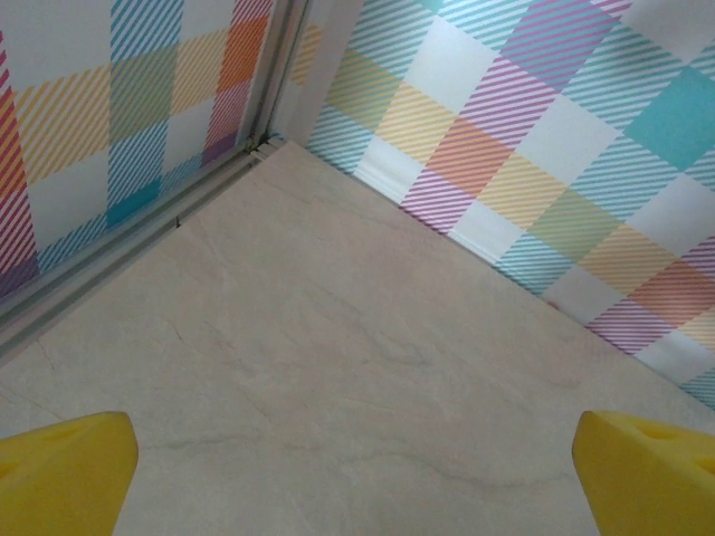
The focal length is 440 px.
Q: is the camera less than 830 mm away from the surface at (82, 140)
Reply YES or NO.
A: YES
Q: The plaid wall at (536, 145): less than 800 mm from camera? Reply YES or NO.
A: YES
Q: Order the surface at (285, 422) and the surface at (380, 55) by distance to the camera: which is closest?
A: the surface at (285, 422)
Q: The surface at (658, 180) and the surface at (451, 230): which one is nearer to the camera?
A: the surface at (658, 180)
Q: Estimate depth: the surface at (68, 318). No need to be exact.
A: 379 mm
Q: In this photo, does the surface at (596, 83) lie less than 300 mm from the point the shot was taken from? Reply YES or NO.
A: NO
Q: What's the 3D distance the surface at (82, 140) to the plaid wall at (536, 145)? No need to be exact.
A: 512 mm
